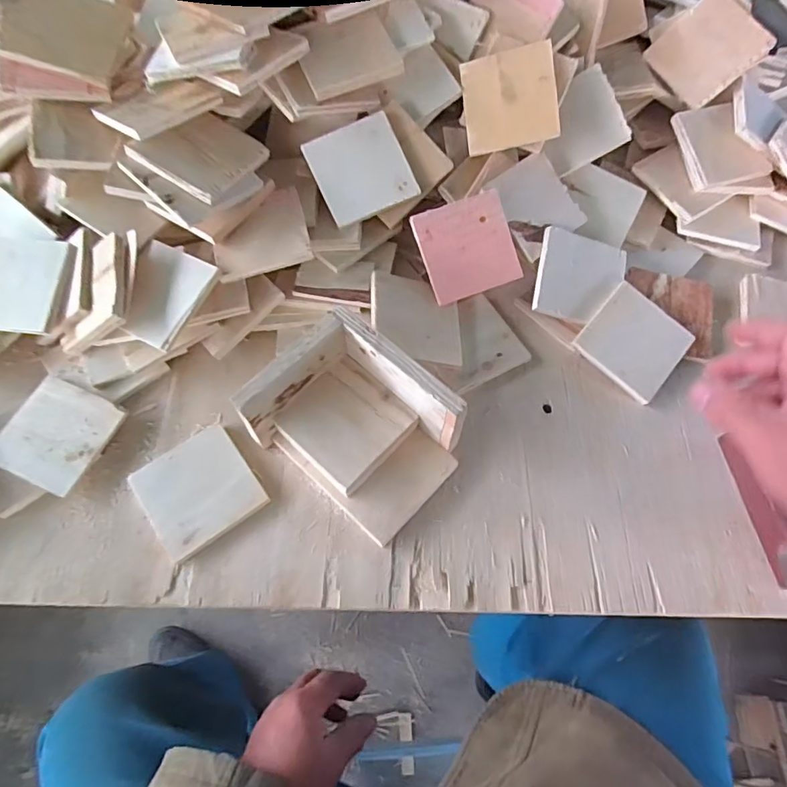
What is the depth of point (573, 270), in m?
0.53
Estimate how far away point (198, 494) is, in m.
0.46
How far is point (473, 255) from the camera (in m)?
0.53
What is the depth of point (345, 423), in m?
0.46
